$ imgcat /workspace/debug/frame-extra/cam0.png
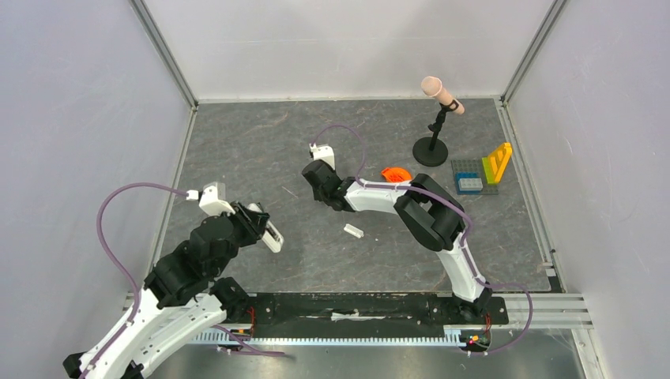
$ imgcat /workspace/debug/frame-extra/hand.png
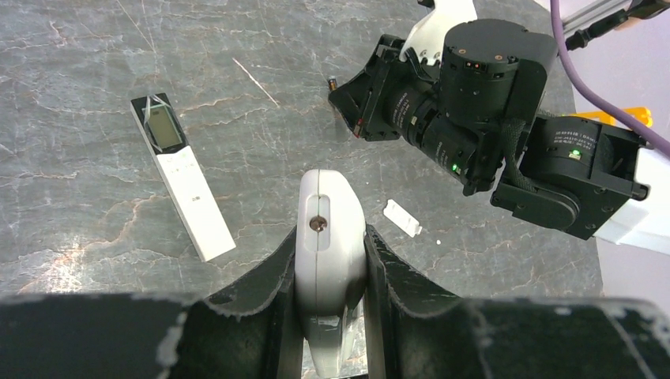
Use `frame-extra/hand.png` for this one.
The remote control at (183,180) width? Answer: 0.031 meters
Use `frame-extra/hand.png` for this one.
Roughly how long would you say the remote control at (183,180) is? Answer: 0.148 meters
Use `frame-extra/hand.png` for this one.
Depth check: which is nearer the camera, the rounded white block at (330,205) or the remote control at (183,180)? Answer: the rounded white block
